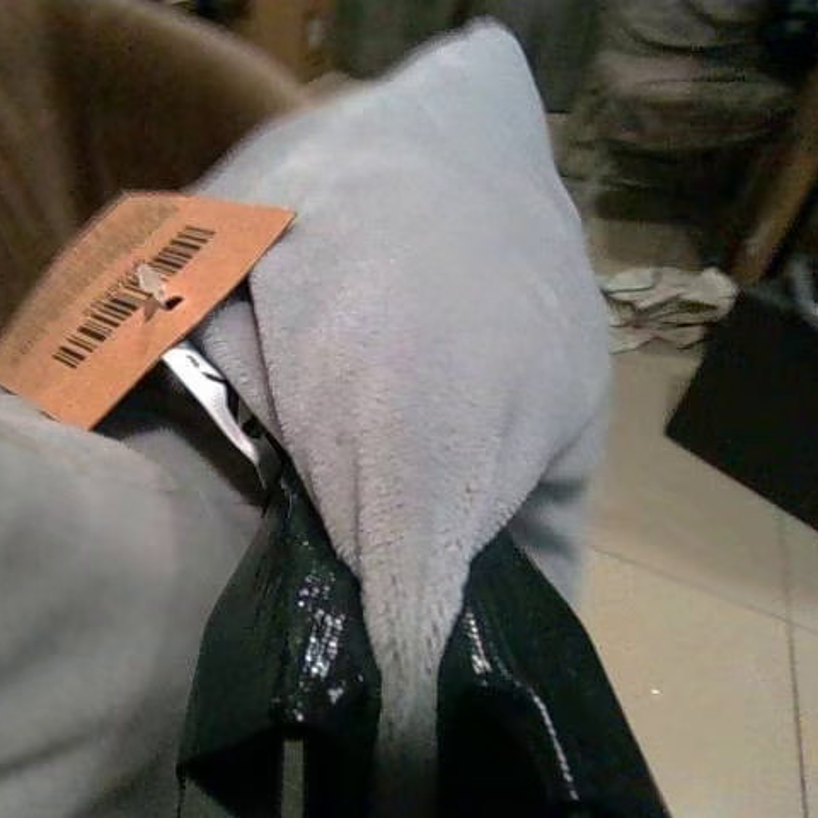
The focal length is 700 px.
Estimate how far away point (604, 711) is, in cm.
6.1
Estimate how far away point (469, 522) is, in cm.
7.0
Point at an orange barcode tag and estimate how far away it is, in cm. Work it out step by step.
Position in the image: (137, 297)
Opposite edges: (19, 396), (217, 201)
Size in the image = sqrt((217 - 19)**2 + (396 - 201)**2) = 278 px
Physical size ~ 5.2 cm
Depth = focal length * physical size / size in the image = 700 * 5.2 / 278 = 13.1 cm
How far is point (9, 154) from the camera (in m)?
0.693
